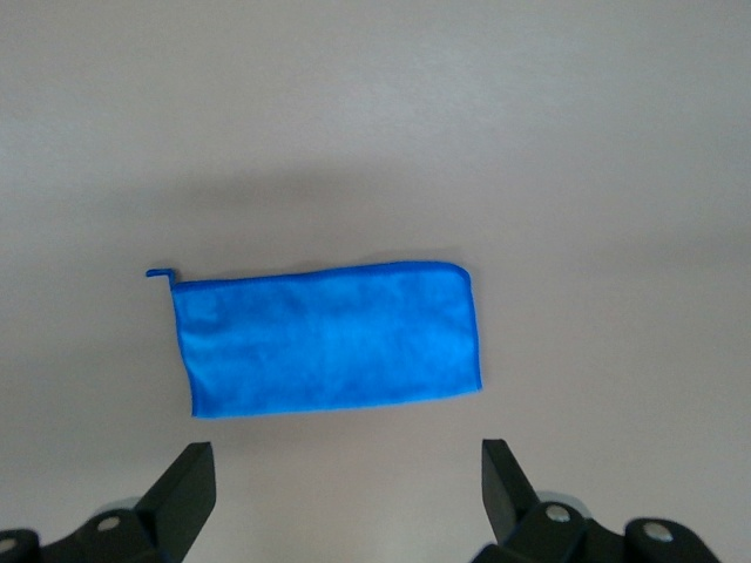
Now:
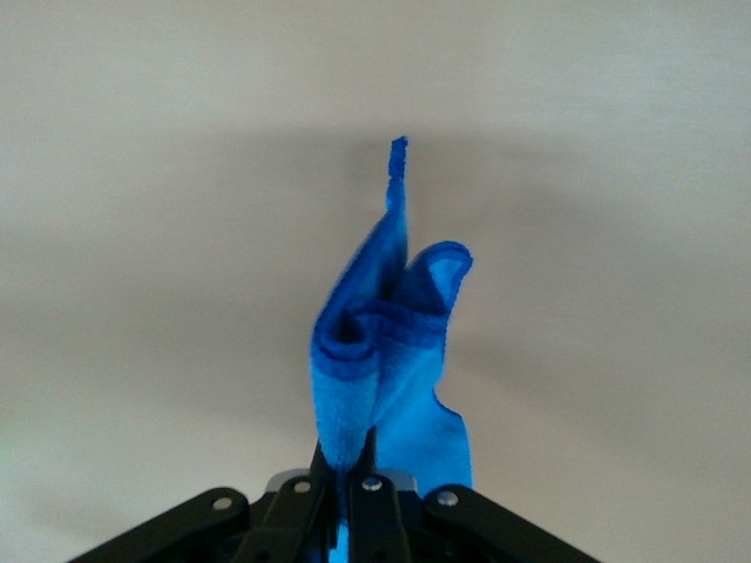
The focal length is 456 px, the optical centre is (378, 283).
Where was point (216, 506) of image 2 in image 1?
on the gripper
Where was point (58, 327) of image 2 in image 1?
out of view
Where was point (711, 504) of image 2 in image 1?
[416, 406]
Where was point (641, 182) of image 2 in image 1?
[302, 204]
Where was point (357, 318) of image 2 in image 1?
moved
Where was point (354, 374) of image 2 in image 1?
moved
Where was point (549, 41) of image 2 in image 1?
[218, 124]
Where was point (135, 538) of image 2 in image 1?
on the gripper
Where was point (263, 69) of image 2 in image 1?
[11, 163]
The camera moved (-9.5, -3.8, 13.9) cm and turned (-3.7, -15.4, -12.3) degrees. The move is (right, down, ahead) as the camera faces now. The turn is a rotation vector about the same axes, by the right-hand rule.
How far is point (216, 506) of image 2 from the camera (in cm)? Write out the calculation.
In image 1: it moves with the camera, so can't triangulate
Estimated depth: about 10.7 cm
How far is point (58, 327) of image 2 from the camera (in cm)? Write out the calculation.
In image 1: out of view, so can't triangulate
Estimated depth: about 44.5 cm
